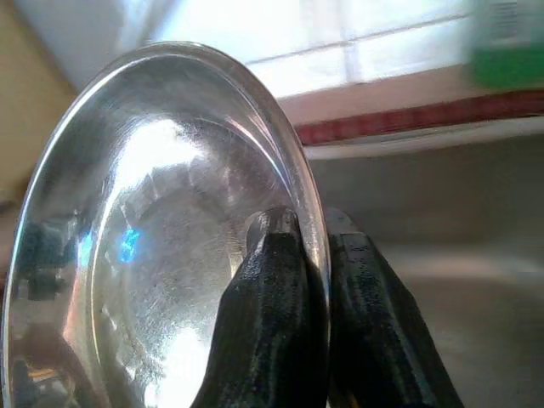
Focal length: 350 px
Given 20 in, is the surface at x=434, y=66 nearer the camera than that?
Yes
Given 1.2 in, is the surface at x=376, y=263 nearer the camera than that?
No
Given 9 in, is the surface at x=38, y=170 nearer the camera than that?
Yes
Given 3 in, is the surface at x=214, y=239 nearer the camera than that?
No
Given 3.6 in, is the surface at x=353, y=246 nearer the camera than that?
Yes
